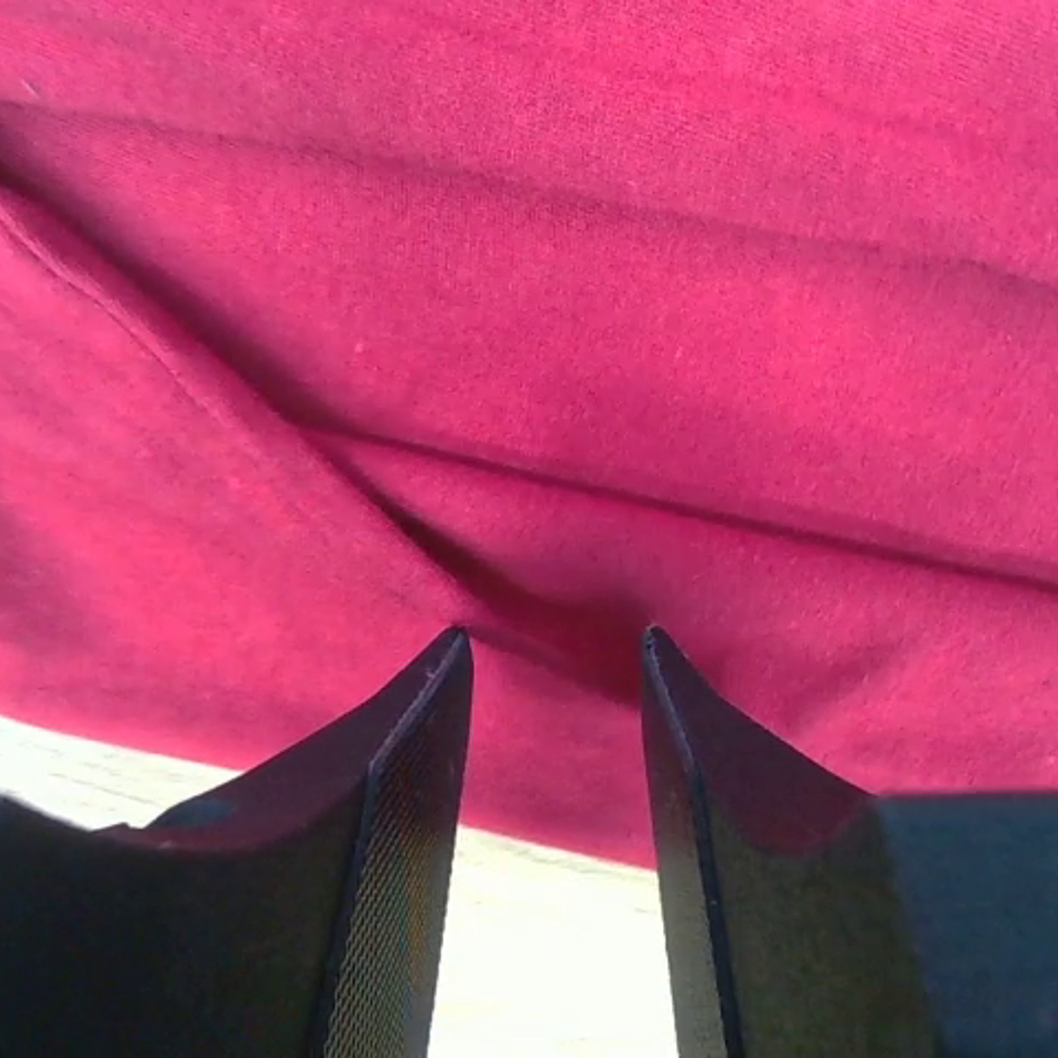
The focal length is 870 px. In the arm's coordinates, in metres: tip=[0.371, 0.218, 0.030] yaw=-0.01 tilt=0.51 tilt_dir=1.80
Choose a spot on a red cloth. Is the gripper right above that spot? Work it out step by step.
Red cloth: pixel (832, 340)
Spot straight below the gripper: (558, 624)
Offset right in the image ≈ 0.044 m
Offset up in the image ≈ 0.051 m
Image right, in the arm's axes = (cos(yaw), sin(yaw)) = (cos(-0.01), sin(-0.01)) = (1.000, -0.010)
Image up, in the arm's axes = (-sin(yaw), cos(yaw)) = (0.010, 1.000)
Move = offset right · image right + offset up · image up = 0.044 · (1.000, -0.010) + 0.051 · (0.010, 1.000) = (0.045, 0.051) m
New position = tip + move = (0.371, 0.218) + (0.045, 0.051) = (0.416, 0.269) m
Distance to move = √(0.045² + 0.051²) = 0.068 m
Lined up (within 0.02 m)? 0.068 ≥ 0.02, so no
